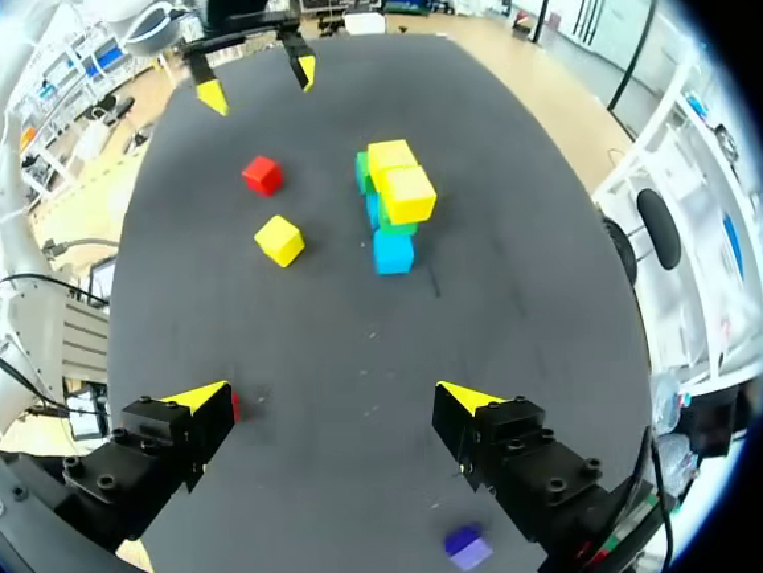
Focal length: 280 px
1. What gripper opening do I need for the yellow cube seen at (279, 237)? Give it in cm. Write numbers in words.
Four centimetres
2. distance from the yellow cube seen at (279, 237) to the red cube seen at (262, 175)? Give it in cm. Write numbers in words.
Nine centimetres
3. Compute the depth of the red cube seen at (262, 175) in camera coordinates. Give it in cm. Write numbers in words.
Twenty-seven centimetres
